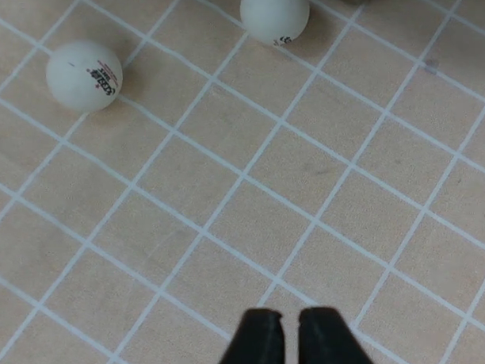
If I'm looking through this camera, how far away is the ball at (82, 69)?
Looks like 377 millimetres.
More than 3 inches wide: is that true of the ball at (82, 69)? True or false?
false
